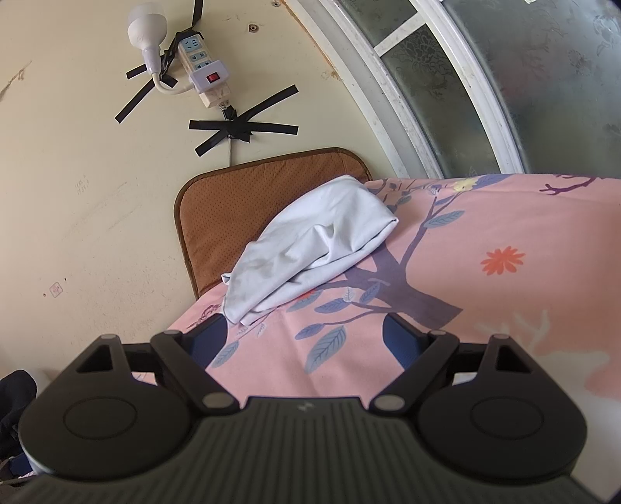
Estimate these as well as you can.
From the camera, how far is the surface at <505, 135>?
31.6cm

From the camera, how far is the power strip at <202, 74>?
43.2cm

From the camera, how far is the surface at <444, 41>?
29.4cm

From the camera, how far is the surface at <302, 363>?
21.6cm

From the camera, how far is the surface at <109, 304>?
50.5cm

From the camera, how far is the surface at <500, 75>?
27.9cm

